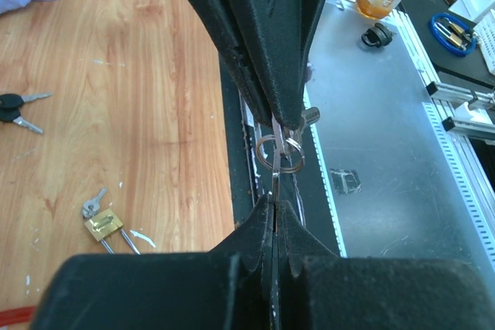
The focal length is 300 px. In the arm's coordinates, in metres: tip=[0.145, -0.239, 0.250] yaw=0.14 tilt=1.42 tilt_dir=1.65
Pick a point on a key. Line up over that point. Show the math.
Key: pixel (9, 116)
Going straight down, the gripper lands at: (201, 281)
Offset right in the picture ≈ -0.242 m
Offset up in the picture ≈ 0.154 m
Picture right, in the arm's axes = (cos(yaw), sin(yaw)) = (cos(0.14), sin(0.14)) = (0.990, 0.140)
Picture up, in the arm's axes = (-sin(yaw), cos(yaw)) = (-0.140, 0.990)
Move = offset right * picture right + offset up * picture up = -0.242 * (0.990, 0.140) + 0.154 * (-0.140, 0.990) = (-0.261, 0.119) m
Goal = tip + move = (0.145, -0.239) + (-0.261, 0.119) = (-0.116, -0.120) m
Length of the move = sqrt((-0.261)^2 + 0.119^2) = 0.287 m
Lined up already (within 0.02 m)? 0.287 >= 0.02, so no
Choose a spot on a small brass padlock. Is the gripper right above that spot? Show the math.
Small brass padlock: pixel (104, 223)
Going straight down, the gripper lands at: (201, 281)
Offset right in the picture ≈ -0.113 m
Offset up in the picture ≈ 0.048 m
Picture right, in the arm's axes = (cos(yaw), sin(yaw)) = (cos(0.14), sin(0.14)) = (0.990, 0.140)
Picture up, in the arm's axes = (-sin(yaw), cos(yaw)) = (-0.140, 0.990)
Move = offset right * picture right + offset up * picture up = -0.113 * (0.990, 0.140) + 0.048 * (-0.140, 0.990) = (-0.119, 0.032) m
Goal = tip + move = (0.145, -0.239) + (-0.119, 0.032) = (0.026, -0.207) m
Length of the move = sqrt((-0.119)^2 + 0.032^2) = 0.123 m
Lined up (within 0.02 m)? 0.123 >= 0.02, so no
